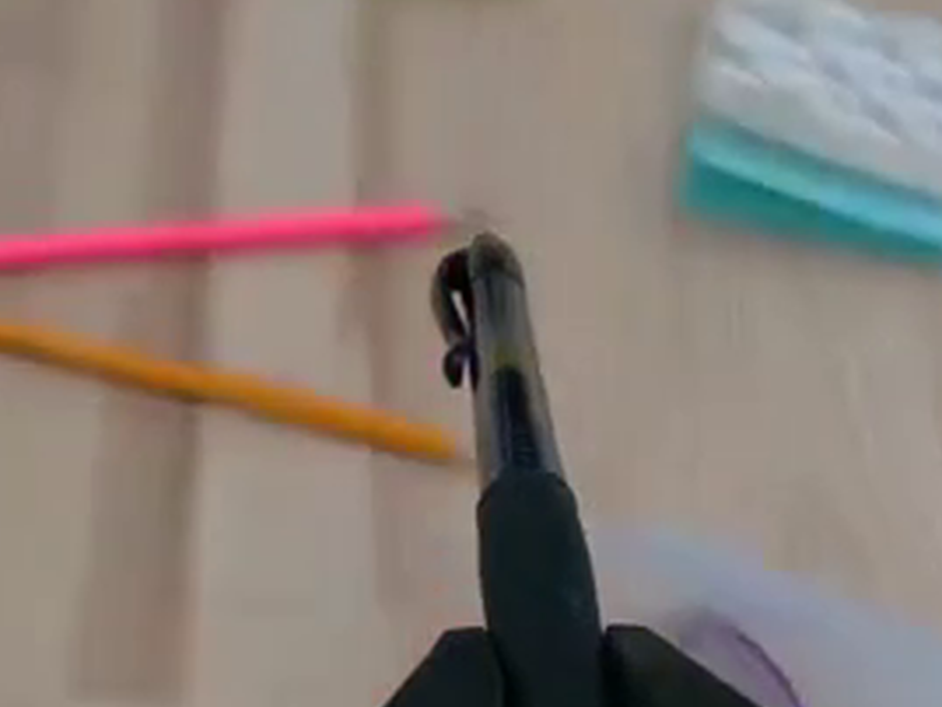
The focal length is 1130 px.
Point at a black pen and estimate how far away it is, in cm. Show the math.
Location: (541, 593)
Endpoints: (484, 592), (591, 576)
Apparent size = sqrt((591 - 484)^2 + (592 - 576)^2) = 108 px
Real size ≈ 1.0 cm
Distance from the camera = focal length * real size / apparent size = 1130 * 1.0 / 108 = 10.5 cm
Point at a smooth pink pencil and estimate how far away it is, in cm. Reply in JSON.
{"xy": [376, 225], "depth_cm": 30.8}
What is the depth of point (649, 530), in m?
0.278
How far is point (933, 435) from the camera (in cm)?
28.8
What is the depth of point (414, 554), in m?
0.276
